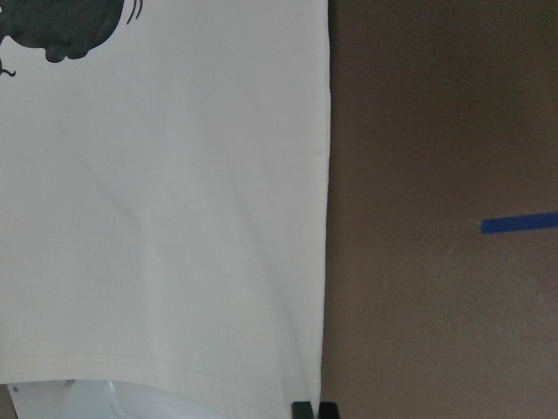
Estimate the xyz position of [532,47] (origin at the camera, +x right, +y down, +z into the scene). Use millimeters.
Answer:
(154, -98, 244)

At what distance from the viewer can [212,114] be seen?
0.965ft

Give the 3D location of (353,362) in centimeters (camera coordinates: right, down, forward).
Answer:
(5.7, 12.1, 31.5)

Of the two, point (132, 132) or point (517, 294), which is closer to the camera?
point (517, 294)

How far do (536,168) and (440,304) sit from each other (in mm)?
110

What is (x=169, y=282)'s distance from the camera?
1.011ft

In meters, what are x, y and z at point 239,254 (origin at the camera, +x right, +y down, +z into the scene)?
(-0.029, 0.033, 0.289)

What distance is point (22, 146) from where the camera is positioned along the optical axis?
13.19 inches

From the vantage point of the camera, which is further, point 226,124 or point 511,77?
point 226,124

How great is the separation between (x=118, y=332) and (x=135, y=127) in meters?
0.16

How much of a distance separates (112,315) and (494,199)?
297 millimetres

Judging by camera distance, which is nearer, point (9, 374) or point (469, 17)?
point (469, 17)

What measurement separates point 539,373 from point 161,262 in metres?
0.28

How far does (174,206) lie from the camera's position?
0.995 ft

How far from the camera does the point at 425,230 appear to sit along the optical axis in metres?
0.28

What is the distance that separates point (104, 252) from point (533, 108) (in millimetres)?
324

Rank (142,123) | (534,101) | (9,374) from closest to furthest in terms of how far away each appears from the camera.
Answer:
(534,101), (142,123), (9,374)

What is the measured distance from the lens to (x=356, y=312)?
12.07 inches

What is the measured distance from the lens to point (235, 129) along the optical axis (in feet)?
0.95

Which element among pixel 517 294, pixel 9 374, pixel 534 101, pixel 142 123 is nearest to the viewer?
pixel 534 101

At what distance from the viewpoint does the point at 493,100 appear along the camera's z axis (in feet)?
0.84

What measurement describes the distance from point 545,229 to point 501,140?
64mm

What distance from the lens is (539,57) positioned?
0.24 metres
